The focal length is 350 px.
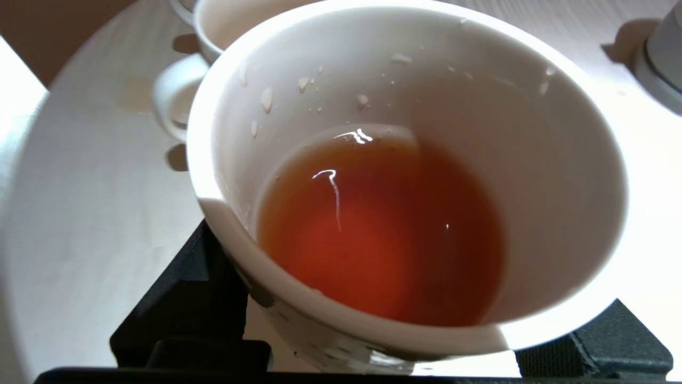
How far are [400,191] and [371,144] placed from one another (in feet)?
0.073

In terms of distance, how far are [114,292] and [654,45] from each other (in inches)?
19.34

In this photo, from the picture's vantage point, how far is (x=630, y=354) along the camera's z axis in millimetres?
72

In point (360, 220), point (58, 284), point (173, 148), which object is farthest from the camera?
point (173, 148)

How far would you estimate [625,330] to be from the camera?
0.077 meters

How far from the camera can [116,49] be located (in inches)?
12.77

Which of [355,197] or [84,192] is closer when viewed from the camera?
[355,197]

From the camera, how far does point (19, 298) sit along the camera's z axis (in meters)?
0.204

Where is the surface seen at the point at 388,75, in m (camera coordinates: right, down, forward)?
(0.017, -0.042, 0.120)

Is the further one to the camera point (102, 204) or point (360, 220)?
point (102, 204)

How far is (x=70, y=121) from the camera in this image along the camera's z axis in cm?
27.6

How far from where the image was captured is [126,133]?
27.3 centimetres

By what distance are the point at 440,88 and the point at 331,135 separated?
0.044 metres

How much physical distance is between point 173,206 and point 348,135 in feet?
0.529

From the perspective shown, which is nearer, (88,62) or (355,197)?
(355,197)

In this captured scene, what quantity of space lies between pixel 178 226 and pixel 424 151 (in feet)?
0.577

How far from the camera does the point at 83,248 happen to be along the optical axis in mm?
221

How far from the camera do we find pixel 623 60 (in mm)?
364

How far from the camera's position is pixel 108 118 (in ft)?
0.921

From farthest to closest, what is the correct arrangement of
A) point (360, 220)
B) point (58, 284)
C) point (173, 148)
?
point (173, 148) > point (58, 284) > point (360, 220)

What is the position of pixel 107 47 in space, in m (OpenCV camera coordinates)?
(-0.221, -0.141, 0.325)

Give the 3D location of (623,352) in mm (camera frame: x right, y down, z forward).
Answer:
(60, 33, 73)

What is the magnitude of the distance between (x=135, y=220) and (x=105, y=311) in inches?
2.39
